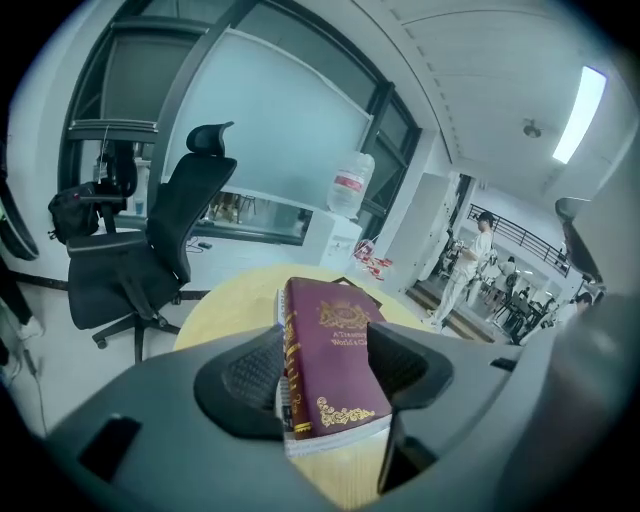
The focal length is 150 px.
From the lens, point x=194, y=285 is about 0.64 metres away.
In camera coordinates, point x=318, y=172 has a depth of 1.38 metres.
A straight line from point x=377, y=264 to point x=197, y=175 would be 1.77 metres long.
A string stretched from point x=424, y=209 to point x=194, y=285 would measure 2.40 metres.
